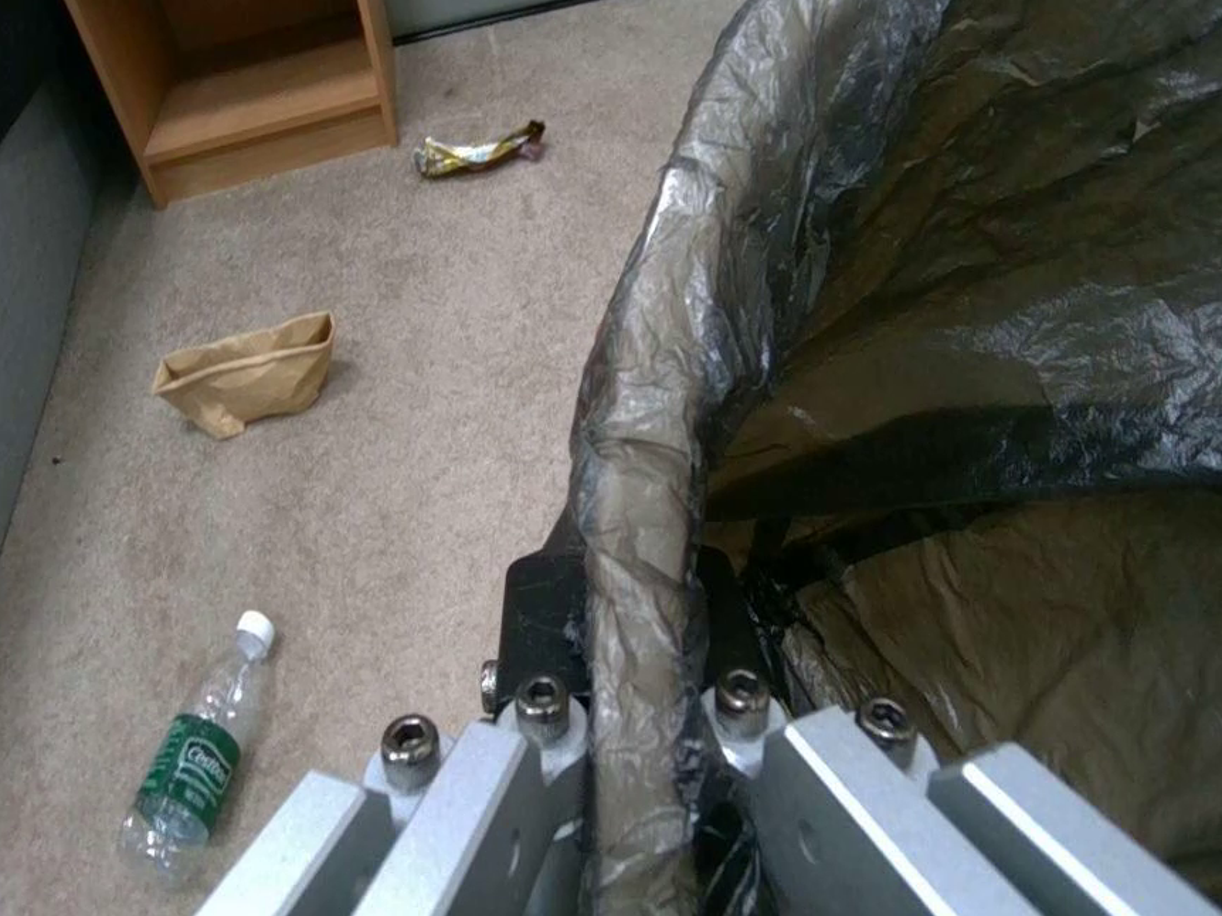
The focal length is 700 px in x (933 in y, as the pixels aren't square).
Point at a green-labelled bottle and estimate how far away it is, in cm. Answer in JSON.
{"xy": [193, 762], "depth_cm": 50.7}
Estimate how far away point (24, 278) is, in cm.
80.0
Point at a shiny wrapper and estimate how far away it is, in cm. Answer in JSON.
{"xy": [479, 151], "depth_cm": 98.8}
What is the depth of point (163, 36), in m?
1.065
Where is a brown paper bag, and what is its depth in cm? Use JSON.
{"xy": [247, 373], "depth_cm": 73.0}
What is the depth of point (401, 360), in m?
0.792
